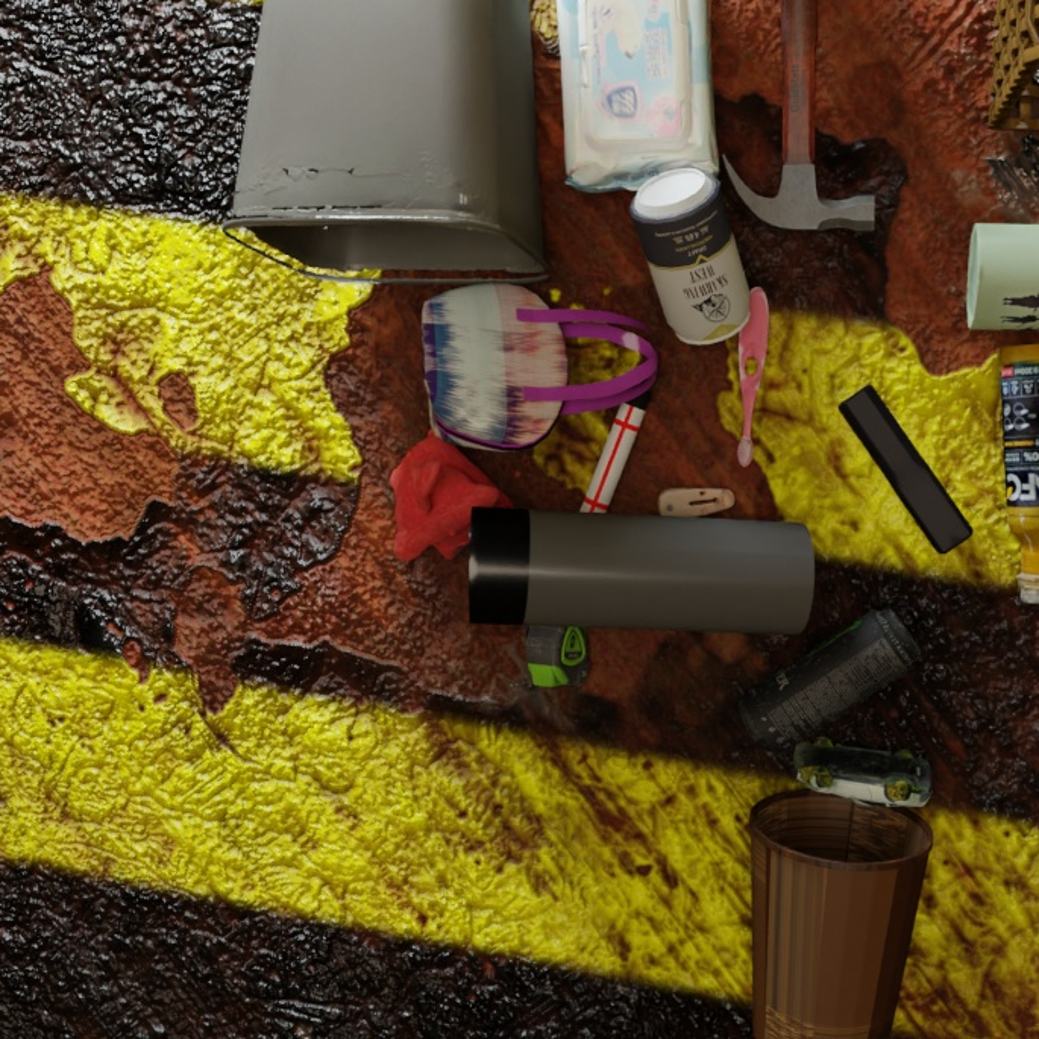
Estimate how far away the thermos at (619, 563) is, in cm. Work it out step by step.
Edge pixels: (468, 565), (814, 581)
Physical size parallel to the image plane ≈ 24.8 cm
Size in pixels = sqrt((814 - 468)^2 + (581 - 565)^2) = 346 px
Focal length ≈ 1390 px
Depth = focal length * physical size / size in pixels = 1390 * 24.8 / 346 = 99.6 cm
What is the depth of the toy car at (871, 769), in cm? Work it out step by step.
Edge pixels: (793, 762), (932, 784)
Physical size parallel to the image plane ≈ 10.5 cm
Size in pixels = sqrt((932 - 793)^2 + (784 - 762)^2) = 141 px
Depth = focal length * physical size / size in pixels = 1390 * 10.5 / 141 = 103.5 cm
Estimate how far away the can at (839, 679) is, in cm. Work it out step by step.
Edge pixels: (750, 734), (908, 630)
Physical size parallel to the image plane ≈ 14.0 cm
Size in pixels = sqrt((908 - 750)^2 + (734 - 630)^2) = 189 px
Depth = focal length * physical size / size in pixels = 1390 * 14.0 / 189 = 103.0 cm
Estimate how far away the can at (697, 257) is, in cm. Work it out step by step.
Edge pixels: (665, 171), (723, 340)
Physical size parallel to the image plane ≈ 12.8 cm
Size in pixels = sqrt((723 - 665)^2 + (340 - 171)^2) = 179 px
Depth = focal length * physical size / size in pixels = 1390 * 12.8 / 179 = 99.4 cm
